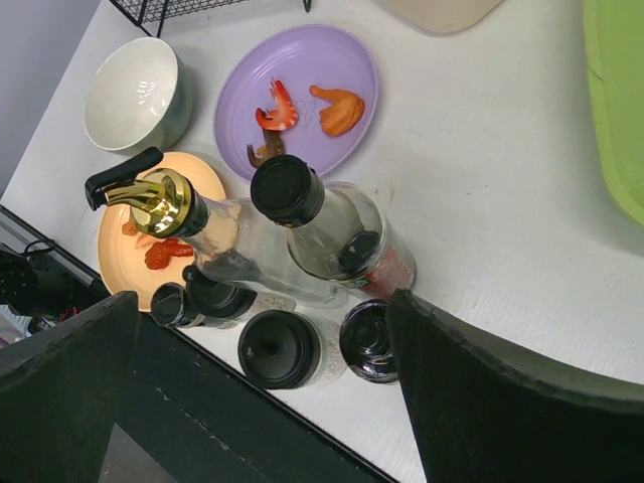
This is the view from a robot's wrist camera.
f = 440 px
- Hooking the orange plate at x=125, y=274 and towing it rightward across the picture would take it which way, toward the centre or away from the centre? Return JSON.
- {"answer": "toward the centre"}
- Suppose the lens faces north horizontally: is the orange plate at x=125, y=274 more to the east or west of the image centre? Return JSON.
- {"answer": "west"}
